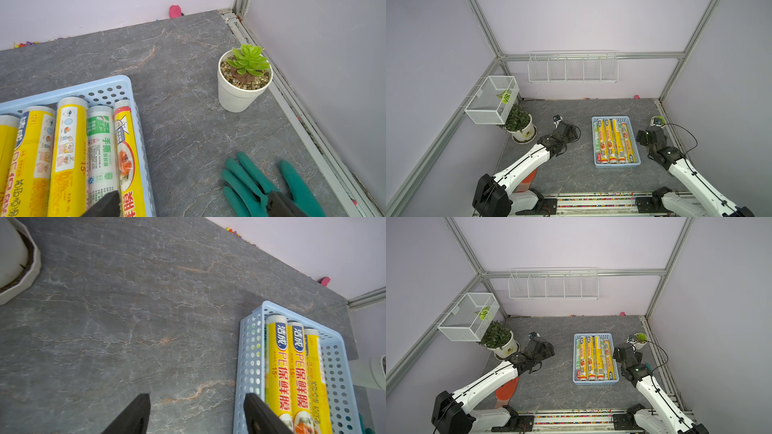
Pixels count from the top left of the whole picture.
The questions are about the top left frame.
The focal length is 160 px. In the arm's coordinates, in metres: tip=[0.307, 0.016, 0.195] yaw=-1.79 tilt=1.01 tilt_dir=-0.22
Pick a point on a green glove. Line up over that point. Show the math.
Green glove: at (254, 196)
Where the gripper would land: (191, 212)
Offset right in the picture ~ 0.100 m
Offset up in the picture ~ 0.022 m
Picture right, in the arm's axes = (cos(yaw), sin(yaw)) = (cos(-1.79), sin(-1.79)) = (-0.217, -0.976)
Picture up, in the arm's axes = (-sin(yaw), cos(yaw)) = (0.976, -0.217)
Move = offset right * picture right + offset up * picture up = 0.100 * (-0.217, -0.976) + 0.022 * (0.976, -0.217) = (0.000, -0.102) m
Target = tip + move = (0.307, 0.016) + (0.000, -0.102) = (0.307, -0.086) m
Length of the move = sqrt(0.000**2 + (-0.102)**2) = 0.102 m
Already lined up (within 0.02 m)? 0.102 >= 0.02, so no
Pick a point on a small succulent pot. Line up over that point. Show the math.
Small succulent pot: at (244, 78)
Where the gripper would land: (191, 212)
Offset right in the picture ~ 0.088 m
Offset up in the picture ~ 0.183 m
Picture right, in the arm's axes = (cos(yaw), sin(yaw)) = (cos(-1.79), sin(-1.79)) = (-0.217, -0.976)
Picture up, in the arm's axes = (-sin(yaw), cos(yaw)) = (0.976, -0.217)
Move = offset right * picture right + offset up * picture up = 0.088 * (-0.217, -0.976) + 0.183 * (0.976, -0.217) = (0.160, -0.126) m
Target = tip + move = (0.307, 0.016) + (0.160, -0.126) = (0.467, -0.110) m
Length of the move = sqrt(0.160**2 + (-0.126)**2) = 0.204 m
Already lined up (within 0.02 m)? 0.204 >= 0.02, so no
